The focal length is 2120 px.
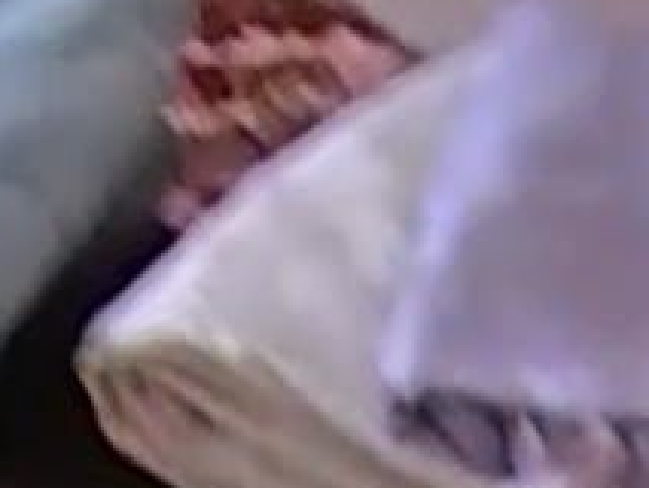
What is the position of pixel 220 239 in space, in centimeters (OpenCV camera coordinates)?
(-3.1, -0.1, 63.3)

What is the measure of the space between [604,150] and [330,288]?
120mm

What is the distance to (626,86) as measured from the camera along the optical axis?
73.4cm

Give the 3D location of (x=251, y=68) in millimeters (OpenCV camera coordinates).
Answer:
(-35, -83, 1013)

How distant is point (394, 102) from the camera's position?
2.353 feet

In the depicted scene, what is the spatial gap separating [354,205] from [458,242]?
0.115 ft

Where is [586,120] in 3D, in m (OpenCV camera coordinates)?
(0.087, -0.041, 0.716)

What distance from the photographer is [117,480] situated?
608 millimetres

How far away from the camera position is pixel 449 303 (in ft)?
1.947

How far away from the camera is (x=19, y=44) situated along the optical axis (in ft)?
2.462

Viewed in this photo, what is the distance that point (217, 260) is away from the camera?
623mm

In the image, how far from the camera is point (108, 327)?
59.0cm

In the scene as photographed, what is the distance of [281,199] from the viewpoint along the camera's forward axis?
2.162 feet

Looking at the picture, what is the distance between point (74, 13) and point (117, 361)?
21.8 cm

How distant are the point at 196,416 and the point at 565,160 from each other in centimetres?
17.2

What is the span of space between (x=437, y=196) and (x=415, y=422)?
117 mm

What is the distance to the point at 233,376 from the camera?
0.571 m
